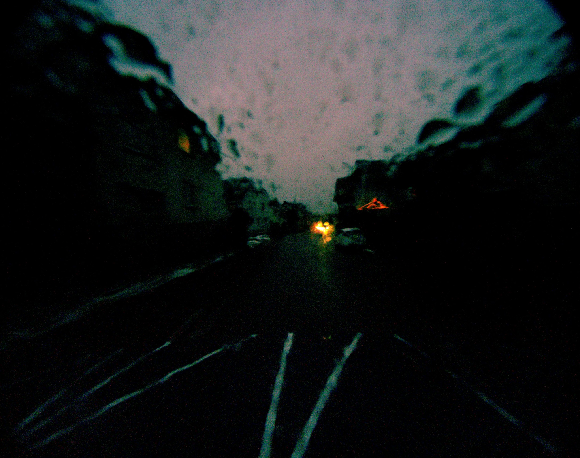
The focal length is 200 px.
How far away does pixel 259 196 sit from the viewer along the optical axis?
3709 centimetres

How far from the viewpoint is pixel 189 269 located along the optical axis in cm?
809

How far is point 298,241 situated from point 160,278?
21.6 m

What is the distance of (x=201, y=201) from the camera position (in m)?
13.3

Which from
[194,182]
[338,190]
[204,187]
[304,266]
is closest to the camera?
[304,266]

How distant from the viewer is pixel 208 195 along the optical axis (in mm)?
14547

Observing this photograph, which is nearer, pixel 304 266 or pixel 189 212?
pixel 304 266

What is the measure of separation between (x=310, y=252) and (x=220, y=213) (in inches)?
325

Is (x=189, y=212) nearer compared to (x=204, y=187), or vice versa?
(x=189, y=212)

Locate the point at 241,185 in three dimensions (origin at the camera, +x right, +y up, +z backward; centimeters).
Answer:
(-859, 790, -3537)

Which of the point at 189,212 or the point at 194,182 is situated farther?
the point at 194,182

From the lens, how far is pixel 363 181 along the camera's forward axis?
1324 inches

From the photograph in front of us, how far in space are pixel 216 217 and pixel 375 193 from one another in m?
22.8

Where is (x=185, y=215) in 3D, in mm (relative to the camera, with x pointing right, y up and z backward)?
(-5737, 877, -11062)

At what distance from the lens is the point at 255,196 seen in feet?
118

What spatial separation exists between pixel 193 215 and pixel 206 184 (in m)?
3.23

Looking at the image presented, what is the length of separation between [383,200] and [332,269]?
24.6m

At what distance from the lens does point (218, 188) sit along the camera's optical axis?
54.9ft

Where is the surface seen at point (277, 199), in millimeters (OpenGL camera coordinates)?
(-4313, 9886, -63176)

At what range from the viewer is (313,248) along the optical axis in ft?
56.6

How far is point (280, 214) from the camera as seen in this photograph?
5721 centimetres

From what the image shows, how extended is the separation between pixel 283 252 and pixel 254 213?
886 inches

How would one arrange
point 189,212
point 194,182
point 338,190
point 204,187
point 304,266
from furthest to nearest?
point 338,190
point 204,187
point 194,182
point 189,212
point 304,266
